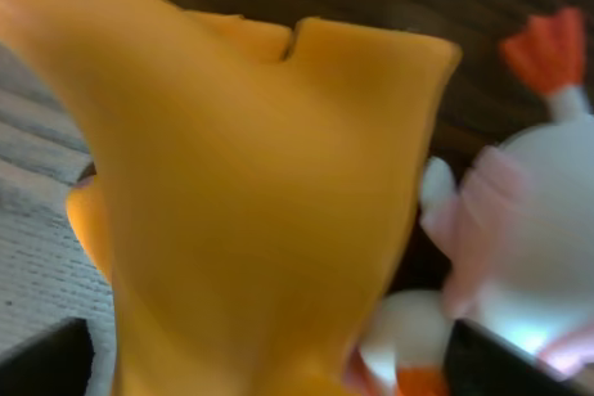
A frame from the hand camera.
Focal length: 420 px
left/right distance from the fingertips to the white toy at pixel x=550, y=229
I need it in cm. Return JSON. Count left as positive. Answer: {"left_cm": -6.1}
